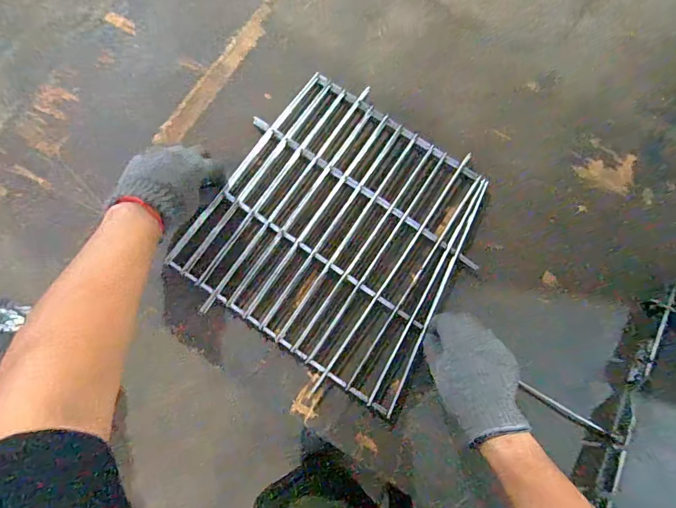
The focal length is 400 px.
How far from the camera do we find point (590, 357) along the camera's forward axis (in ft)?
1.78

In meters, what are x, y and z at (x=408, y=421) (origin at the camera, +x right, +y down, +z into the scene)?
(0.088, 0.208, 0.497)

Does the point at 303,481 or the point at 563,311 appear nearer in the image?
the point at 303,481

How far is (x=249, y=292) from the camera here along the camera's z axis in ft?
1.74

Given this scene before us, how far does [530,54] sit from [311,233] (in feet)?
1.31

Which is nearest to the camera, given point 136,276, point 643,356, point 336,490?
point 136,276

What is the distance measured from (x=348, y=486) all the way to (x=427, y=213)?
0.37 metres

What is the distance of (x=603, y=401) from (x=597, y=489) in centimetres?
10.5

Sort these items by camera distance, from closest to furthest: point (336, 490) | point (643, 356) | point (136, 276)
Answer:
point (136, 276) < point (336, 490) < point (643, 356)

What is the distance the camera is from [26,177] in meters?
0.54

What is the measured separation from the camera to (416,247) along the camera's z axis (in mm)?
563

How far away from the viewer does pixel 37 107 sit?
1.844 ft

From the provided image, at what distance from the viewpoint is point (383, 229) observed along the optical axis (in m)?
0.56

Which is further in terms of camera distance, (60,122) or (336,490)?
(60,122)

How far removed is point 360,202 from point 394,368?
23.0cm

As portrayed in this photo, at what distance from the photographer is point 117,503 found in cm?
23.5

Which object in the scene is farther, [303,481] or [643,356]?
[643,356]

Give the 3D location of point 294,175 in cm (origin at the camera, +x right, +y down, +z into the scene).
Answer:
(-6.2, -11.1, 57.5)

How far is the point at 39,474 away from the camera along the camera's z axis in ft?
0.71

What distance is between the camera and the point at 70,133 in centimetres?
56.0

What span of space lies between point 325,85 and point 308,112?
52 mm

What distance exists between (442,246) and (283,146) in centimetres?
26.5

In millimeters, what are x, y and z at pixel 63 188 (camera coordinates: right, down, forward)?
(-380, -90, 552)
